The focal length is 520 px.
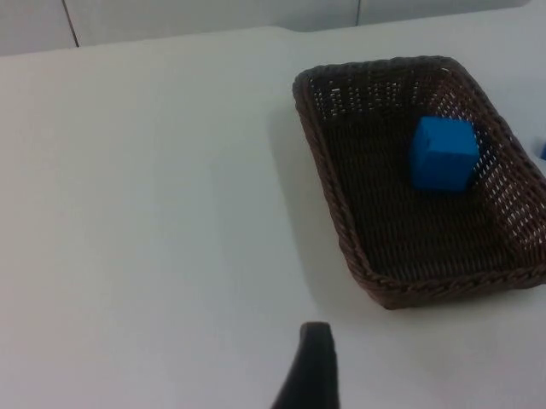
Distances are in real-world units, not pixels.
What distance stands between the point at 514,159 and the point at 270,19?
0.420m

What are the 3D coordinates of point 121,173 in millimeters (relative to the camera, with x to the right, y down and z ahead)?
(-164, -43, 556)

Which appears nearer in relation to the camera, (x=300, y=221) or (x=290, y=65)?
(x=300, y=221)

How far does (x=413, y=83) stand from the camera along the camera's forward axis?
0.587 meters

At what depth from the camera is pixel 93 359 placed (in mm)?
419

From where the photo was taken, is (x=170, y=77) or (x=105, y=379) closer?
(x=105, y=379)

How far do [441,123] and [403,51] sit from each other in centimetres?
24.4

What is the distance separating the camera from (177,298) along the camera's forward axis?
0.456m

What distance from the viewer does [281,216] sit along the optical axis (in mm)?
518

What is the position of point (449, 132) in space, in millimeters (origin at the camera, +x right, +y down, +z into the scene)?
(165, -78, 504)

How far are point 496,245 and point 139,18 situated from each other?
53.1 centimetres

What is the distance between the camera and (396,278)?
1.508 ft

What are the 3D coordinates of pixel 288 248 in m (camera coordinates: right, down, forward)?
(0.012, 0.032, 0.492)

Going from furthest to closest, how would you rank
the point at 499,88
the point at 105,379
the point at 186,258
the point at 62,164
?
the point at 499,88
the point at 62,164
the point at 186,258
the point at 105,379

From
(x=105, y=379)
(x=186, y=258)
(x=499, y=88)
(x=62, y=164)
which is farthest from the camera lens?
(x=499, y=88)

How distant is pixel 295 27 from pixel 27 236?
478 mm

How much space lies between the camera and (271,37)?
738mm

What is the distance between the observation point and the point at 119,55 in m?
0.703

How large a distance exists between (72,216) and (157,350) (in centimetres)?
17.5

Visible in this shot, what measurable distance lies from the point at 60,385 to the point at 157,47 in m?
0.477

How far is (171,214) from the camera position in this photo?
0.519 meters

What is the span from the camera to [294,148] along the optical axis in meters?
0.585
